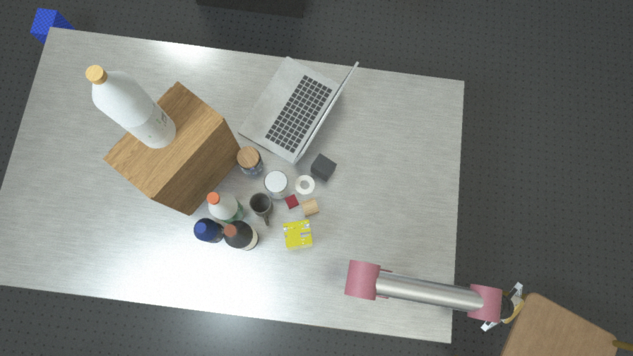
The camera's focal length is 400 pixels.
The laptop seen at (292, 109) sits 1.37 m from the camera.
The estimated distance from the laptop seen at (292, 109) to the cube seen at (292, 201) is 0.32 m.
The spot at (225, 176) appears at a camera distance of 1.32 m.
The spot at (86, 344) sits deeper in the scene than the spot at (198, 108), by 1.04 m.
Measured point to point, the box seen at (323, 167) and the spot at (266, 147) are 0.21 m apart.
